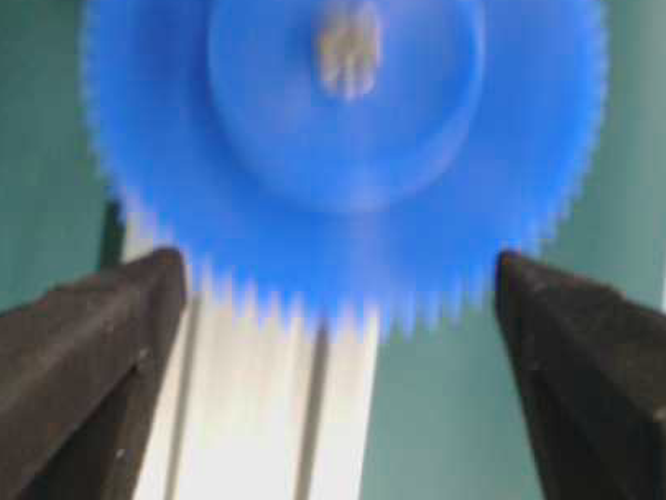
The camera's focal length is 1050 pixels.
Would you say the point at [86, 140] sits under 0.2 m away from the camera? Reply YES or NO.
NO
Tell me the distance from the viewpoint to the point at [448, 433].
The estimated depth of the point at [448, 433] from the camera is 0.263 m.
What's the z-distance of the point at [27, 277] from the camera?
From the lens, the point at [27, 277] is about 0.263 m away.
